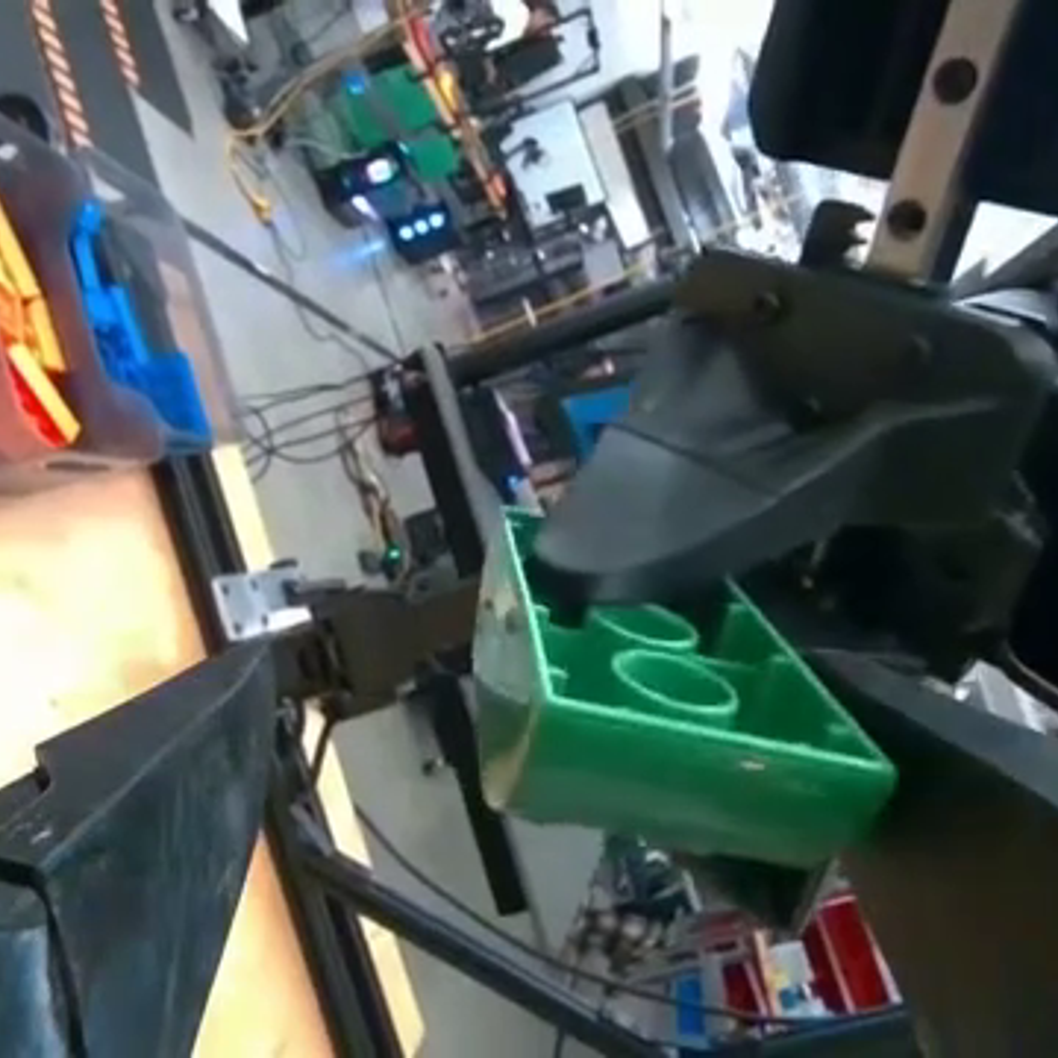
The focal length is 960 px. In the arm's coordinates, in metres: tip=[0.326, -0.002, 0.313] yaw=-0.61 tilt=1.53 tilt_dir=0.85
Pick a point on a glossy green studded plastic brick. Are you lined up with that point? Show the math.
Glossy green studded plastic brick: at (674, 706)
Where the gripper would land if lowered vertically: (530, 706)
Error right in the image ≈ -0.008 m (measured parallel to the ground, though from here the point appears right of the landing spot)
Error up in the image ≈ -0.017 m
Image right, in the arm's axes = (cos(yaw), sin(yaw)) = (cos(-0.61), sin(-0.61)) = (0.820, -0.573)
Image up, in the arm's axes = (-sin(yaw), cos(yaw)) = (0.573, 0.820)
Move = error right × image right + error up × image up = -0.008 × (0.820, -0.573) + (-0.017) × (0.573, 0.820) = (-0.016, -0.009) m
Goal = tip + move = (0.326, -0.002) + (-0.016, -0.009) = (0.310, -0.011) m
Distance to move = √((-0.016)² + (-0.009)²) = 0.018 m
Lined up (within 0.02 m)? 0.018 < 0.02, so yes
